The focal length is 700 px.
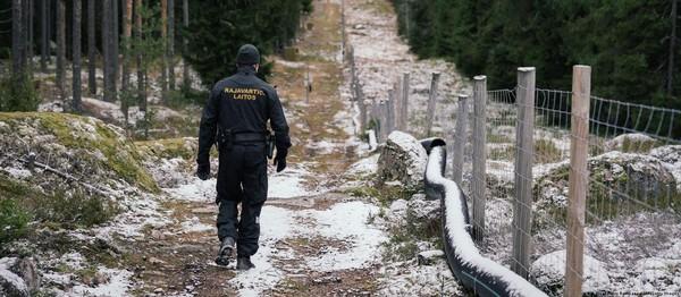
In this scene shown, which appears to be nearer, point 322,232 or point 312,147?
point 322,232

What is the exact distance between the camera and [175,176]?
10812 millimetres

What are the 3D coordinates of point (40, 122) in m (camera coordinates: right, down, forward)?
(-3.79, -0.32, 8.87)

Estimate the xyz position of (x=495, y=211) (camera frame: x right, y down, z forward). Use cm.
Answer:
(165, 67, 746)

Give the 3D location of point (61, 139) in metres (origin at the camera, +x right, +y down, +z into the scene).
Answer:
(-3.50, -0.11, 8.82)

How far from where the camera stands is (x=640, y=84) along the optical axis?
68.9 ft

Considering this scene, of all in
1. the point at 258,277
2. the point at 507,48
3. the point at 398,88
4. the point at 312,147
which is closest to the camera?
the point at 258,277

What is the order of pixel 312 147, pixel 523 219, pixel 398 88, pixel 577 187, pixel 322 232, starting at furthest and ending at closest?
pixel 312 147
pixel 398 88
pixel 322 232
pixel 523 219
pixel 577 187

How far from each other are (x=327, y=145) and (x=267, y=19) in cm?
501

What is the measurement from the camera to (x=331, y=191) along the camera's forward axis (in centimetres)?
1098

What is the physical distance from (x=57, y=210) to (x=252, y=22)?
46.8 feet

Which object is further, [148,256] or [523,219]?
[148,256]

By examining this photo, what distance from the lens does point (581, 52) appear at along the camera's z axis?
25094 mm

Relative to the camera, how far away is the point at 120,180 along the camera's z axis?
29.7 ft

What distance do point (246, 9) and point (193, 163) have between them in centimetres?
994

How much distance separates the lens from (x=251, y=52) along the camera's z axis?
645 cm

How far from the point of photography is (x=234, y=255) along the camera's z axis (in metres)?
7.00

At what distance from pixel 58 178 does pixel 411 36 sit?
50620mm

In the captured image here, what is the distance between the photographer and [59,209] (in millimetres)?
7207

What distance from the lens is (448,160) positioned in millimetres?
12203

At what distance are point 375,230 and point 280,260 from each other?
61.8 inches

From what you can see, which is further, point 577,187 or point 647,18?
point 647,18

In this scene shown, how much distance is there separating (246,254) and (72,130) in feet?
12.7
